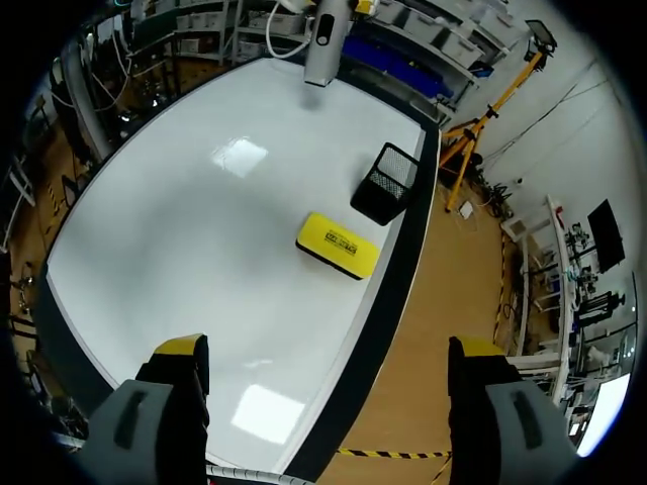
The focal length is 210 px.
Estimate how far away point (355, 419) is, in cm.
22.8
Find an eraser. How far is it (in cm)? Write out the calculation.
Position in the image: (339, 244)
Edges: (301, 225), (374, 266)
Span in pixels = sqrt((374 - 301)^2 + (266 - 225)^2) = 84 px
Actual span: about 11.2 cm
Distance = focal length * actual span / span in pixels = 210 * 11.2 / 84 = 28.0 cm
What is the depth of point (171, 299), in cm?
21.6
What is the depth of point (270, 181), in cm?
31.6
